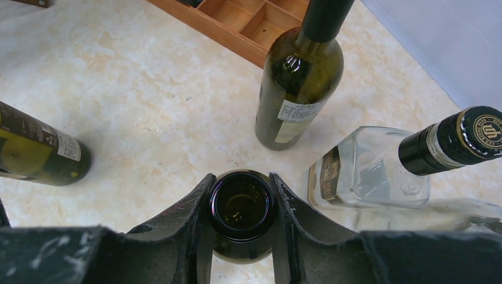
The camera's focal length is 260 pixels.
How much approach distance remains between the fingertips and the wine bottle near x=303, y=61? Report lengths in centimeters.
10.9 centimeters.
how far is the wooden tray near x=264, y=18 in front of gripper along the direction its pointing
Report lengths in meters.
0.395 meters.
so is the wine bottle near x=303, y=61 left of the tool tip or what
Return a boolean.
False
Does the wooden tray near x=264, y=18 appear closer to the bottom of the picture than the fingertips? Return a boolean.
False.
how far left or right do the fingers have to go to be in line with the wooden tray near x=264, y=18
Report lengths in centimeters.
Right 2.9 centimeters.
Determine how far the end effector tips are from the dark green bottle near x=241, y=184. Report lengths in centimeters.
3.0 centimeters.
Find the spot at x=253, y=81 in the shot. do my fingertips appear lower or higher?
Lower.
